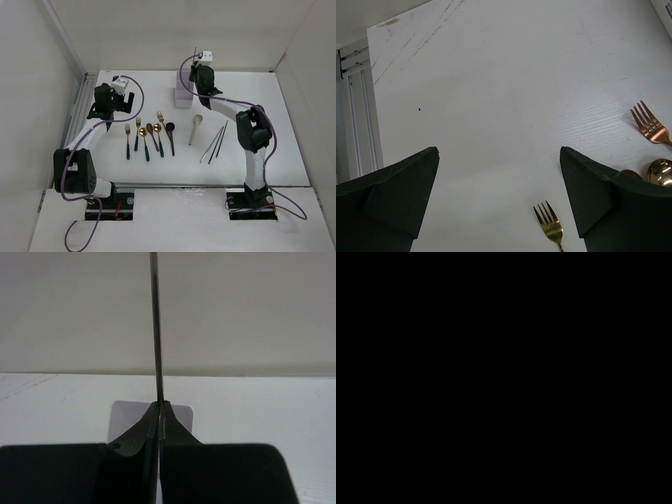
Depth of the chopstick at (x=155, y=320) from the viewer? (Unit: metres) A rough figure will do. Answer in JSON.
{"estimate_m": 0.31}
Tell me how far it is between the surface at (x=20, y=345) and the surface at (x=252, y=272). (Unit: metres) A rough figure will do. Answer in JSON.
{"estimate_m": 0.43}
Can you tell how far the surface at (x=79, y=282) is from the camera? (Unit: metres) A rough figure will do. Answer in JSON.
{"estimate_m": 0.27}
